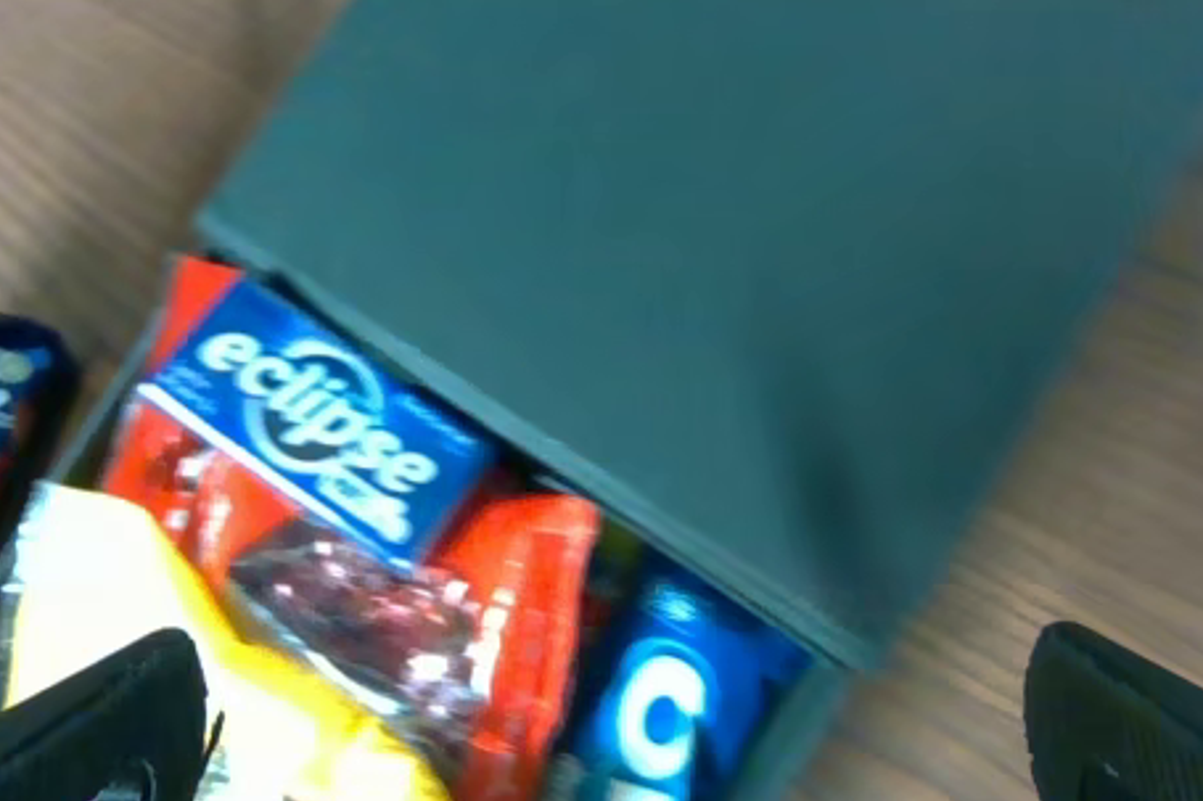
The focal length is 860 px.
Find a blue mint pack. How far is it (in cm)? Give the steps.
Location: (268, 384)
Edge pixels: (193, 334), (453, 515)
Size in the image = √((453 − 193)² + (515 − 334)²) = 317 px
True size ≈ 7.6 cm
Depth = focal length × true size / size in the image = 860 × 7.6 / 317 = 20.6 cm
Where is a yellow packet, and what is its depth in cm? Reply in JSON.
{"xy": [321, 791], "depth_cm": 19.8}
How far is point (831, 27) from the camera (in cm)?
19.4
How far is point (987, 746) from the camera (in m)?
0.229
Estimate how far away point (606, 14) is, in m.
0.210
